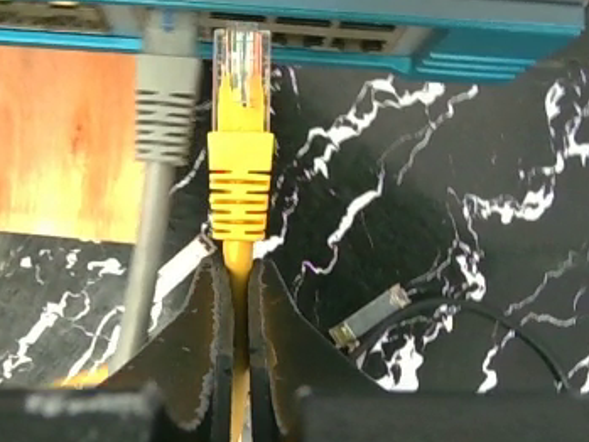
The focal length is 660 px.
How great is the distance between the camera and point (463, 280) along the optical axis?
0.461m

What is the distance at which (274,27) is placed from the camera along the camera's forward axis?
5.52 inches

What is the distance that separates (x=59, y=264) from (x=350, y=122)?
0.713 ft

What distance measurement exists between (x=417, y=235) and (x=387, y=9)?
343mm

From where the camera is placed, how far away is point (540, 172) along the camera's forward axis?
0.473 m

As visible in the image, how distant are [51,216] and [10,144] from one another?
0.178ft

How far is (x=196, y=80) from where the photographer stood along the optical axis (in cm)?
13.3

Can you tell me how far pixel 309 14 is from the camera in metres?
0.125

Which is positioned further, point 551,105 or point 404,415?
point 551,105

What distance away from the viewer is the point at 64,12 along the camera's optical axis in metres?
0.141

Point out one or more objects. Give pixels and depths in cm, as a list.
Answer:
- desk (581, 199): 47.6 cm

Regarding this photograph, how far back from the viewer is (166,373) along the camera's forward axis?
0.276ft

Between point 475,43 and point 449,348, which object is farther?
point 449,348

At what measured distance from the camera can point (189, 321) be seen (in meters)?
0.105

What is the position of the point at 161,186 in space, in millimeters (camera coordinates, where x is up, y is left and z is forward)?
(7, 27, 132)

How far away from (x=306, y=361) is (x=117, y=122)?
0.365 metres

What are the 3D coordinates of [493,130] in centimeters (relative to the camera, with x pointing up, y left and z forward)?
(6.4, -13.9, 47.0)

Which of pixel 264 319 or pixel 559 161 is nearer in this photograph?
pixel 264 319
